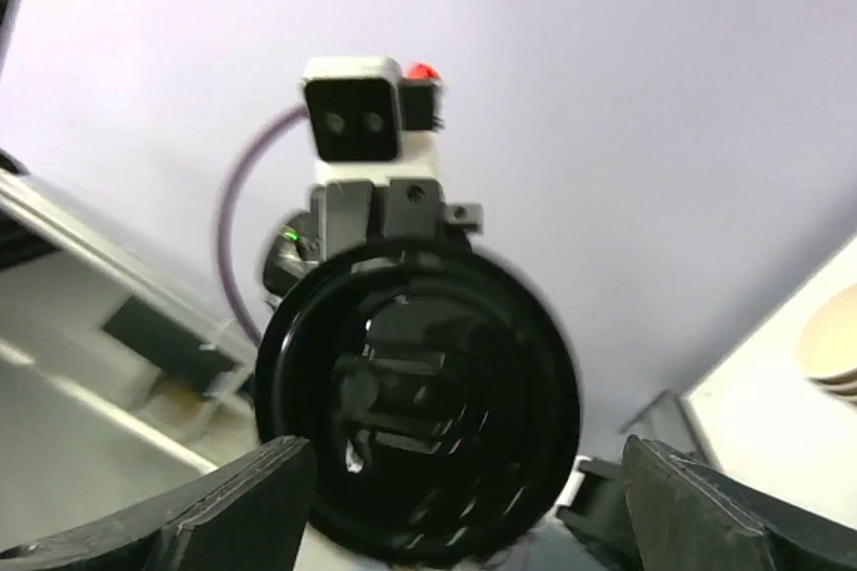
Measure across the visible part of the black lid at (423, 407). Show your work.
Real size: about 9.3 cm
Endpoints: (335, 256), (505, 547)
Size in pixels = sqrt((505 - 335)^2 + (547 - 256)^2) = 337 px
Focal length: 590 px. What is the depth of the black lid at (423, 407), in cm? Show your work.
Depth = focal length * real size / size in pixels = 590 * 9.3 / 337 = 16.3 cm
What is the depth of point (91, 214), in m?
0.762
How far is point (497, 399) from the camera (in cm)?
16.6
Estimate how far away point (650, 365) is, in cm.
79.0
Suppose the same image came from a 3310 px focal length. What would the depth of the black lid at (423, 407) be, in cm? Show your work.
Depth = focal length * real size / size in pixels = 3310 * 9.3 / 337 = 91.3 cm
